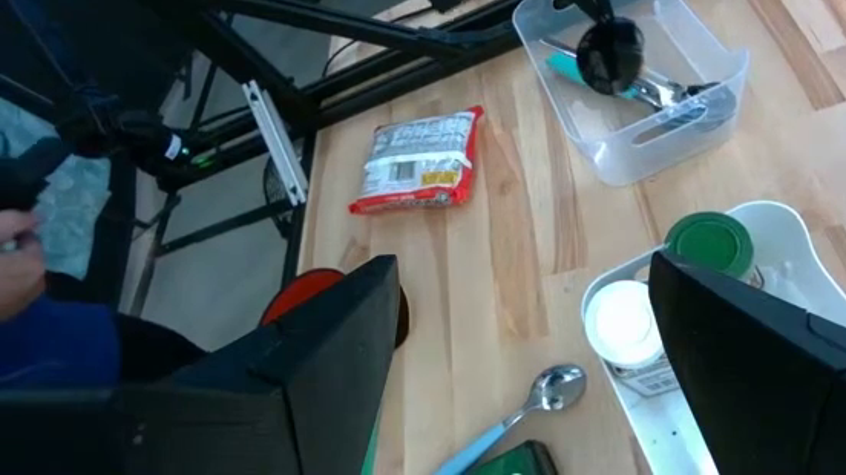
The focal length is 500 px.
Drawing a vertical line through the green-lidded jar at (710, 239), how many of the metal spoon at (560, 383) and the green-lidded jar at (710, 239) lie strictly to its left in the picture: one or none?
Answer:
One.
Which word wrongly describes where the metal spoon at (560, 383) is relative to the green-lidded jar at (710, 239), left or right?
Answer:
Right.
Which way should the gripper move sideways to bump into the white-lidded jar at (621, 322), right or left, from the camera's view?
Answer:
Right.
Does the white tray at (802, 284) appear somewhere other than right of the photo's centre?
Answer:
No.
If the goal is to get the white tray at (802, 284) nearer the photo's vertical midline, should I tap its left or right side?
Answer:
Right.
If I add a logo on one half, which half keeps it off the white-lidded jar at (621, 322), left or right?
Answer:
Left.
